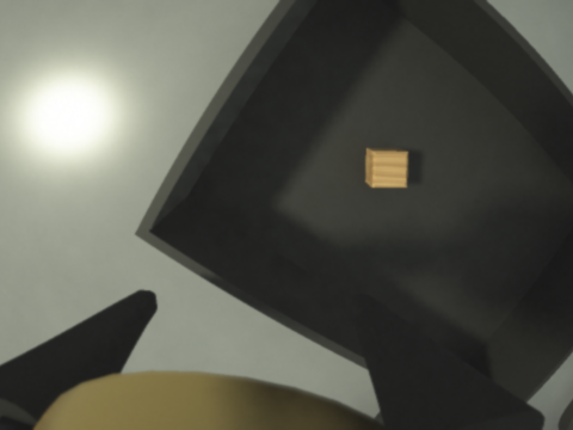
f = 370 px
Prompt: Tell me which of the block located at column 387, row 167 and the bin located at column 469, row 216 is more distant from the lens.
Response: the bin

Prompt: Of the surface at column 183, row 171 and the surface at column 154, row 75, is the latter farther from the camera? Yes or no?
Response: yes

Prompt: Estimate how far from the lens the surface at column 347, row 228 is. (in mm)
Response: 214 mm

Prompt: How much distance separates the camera from the surface at column 37, row 68 (mm)?
Response: 186 mm

